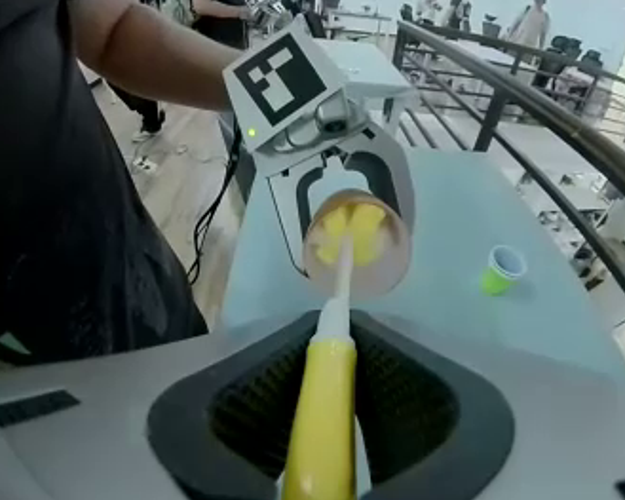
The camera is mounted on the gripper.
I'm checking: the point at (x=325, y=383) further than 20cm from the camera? nope
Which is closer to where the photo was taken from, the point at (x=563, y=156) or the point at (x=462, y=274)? the point at (x=462, y=274)
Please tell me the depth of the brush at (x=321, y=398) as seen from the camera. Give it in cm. 8.0cm
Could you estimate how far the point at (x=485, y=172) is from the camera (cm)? 82.1cm
